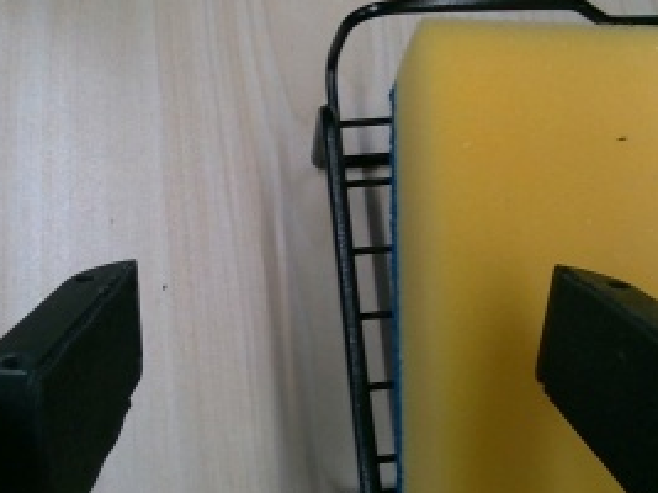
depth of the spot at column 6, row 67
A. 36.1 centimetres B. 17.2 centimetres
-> B
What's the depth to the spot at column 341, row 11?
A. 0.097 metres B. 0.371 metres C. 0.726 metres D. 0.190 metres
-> D
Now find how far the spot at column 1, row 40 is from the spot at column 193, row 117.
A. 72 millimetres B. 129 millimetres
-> A
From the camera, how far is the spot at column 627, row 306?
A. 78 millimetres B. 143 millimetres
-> A
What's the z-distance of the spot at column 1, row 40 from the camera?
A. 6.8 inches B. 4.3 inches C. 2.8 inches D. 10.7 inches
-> A
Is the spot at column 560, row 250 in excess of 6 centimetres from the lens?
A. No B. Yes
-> B
